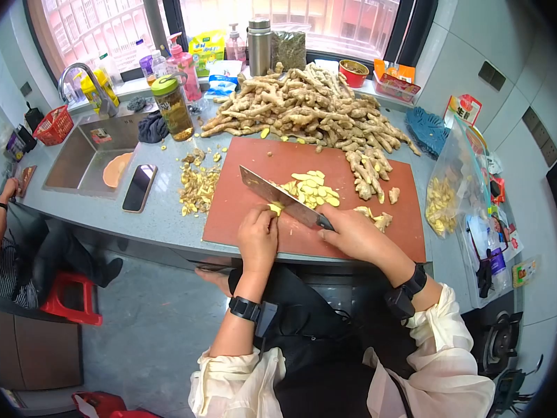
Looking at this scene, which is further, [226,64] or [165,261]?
[165,261]

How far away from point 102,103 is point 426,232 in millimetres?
1206

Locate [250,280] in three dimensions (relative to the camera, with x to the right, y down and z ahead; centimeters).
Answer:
(-5.2, 13.4, 38.4)

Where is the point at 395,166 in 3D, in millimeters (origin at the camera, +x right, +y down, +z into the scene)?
(337, -119, 537)

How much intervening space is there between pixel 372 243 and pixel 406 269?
7.8 centimetres

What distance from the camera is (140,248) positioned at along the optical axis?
3.773 feet

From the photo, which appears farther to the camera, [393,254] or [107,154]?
[107,154]

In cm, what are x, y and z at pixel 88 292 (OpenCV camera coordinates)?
(-126.5, 57.8, 91.7)

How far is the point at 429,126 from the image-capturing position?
663 mm

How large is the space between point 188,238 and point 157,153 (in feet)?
0.994

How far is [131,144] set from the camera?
814mm

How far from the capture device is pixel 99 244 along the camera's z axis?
106.9 cm

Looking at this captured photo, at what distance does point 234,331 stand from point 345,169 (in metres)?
0.453

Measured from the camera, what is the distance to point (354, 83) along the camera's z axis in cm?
62.1

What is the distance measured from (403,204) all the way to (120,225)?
0.747 m

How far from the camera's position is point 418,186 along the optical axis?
532mm

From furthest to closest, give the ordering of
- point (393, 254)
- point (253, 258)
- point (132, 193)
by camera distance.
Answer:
point (132, 193), point (253, 258), point (393, 254)

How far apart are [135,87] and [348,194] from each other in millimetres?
1047

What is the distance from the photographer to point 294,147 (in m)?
0.554

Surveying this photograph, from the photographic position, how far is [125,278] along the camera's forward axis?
1118 millimetres

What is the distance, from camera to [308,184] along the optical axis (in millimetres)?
496

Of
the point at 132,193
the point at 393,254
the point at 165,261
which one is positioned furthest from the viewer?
the point at 165,261

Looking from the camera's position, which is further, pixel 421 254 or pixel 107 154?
pixel 107 154
